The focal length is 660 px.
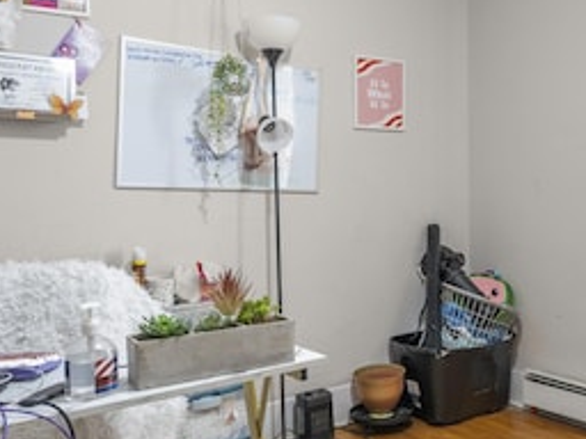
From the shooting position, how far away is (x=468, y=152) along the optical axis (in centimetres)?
354

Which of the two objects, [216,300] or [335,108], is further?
[335,108]

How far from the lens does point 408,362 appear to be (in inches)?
126

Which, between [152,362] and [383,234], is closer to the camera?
[152,362]

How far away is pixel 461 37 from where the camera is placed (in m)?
3.49

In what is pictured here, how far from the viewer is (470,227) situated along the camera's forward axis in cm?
356

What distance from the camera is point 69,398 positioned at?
52.1 inches

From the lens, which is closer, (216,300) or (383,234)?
(216,300)

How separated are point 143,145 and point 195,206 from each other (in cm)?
33

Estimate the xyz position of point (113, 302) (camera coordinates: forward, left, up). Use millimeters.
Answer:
(1859, 447, -212)

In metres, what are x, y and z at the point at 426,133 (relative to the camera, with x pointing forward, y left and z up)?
(3.41, -0.72, 0.46)

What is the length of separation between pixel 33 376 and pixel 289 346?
19.5 inches

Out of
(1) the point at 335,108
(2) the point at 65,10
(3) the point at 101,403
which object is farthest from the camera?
(1) the point at 335,108

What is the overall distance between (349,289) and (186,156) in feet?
3.30

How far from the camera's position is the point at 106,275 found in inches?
76.4

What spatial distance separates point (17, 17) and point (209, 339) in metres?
1.62

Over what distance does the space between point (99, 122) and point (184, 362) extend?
4.88 feet

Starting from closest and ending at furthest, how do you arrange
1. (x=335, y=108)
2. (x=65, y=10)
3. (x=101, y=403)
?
1. (x=101, y=403)
2. (x=65, y=10)
3. (x=335, y=108)

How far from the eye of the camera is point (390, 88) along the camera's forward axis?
3271mm

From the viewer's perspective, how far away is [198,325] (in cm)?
147

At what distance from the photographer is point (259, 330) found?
145 cm

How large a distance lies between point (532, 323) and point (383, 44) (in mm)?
1603

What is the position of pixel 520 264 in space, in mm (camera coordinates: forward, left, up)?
(3244, -1179, -231)
